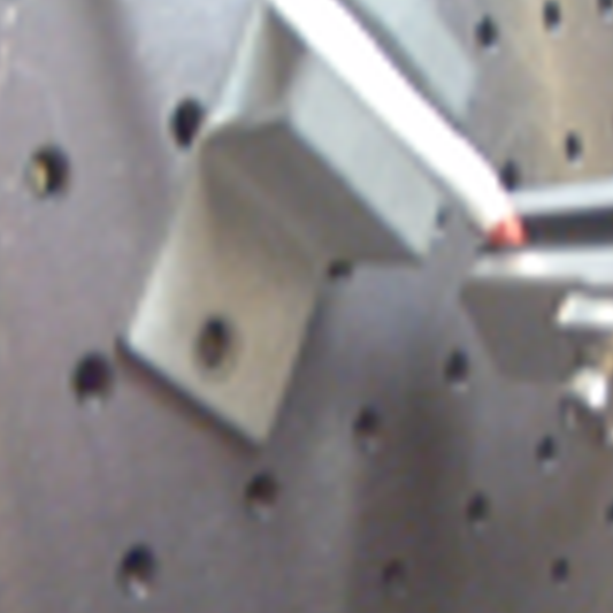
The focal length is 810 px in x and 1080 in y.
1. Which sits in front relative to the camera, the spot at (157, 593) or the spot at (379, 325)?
The spot at (157, 593)
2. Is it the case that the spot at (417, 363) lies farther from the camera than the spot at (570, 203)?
Yes
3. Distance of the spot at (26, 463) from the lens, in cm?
11.4cm
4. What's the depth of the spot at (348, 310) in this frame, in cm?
14.7cm
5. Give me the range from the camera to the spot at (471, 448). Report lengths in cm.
16.6cm
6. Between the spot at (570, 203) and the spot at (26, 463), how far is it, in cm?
9.0cm
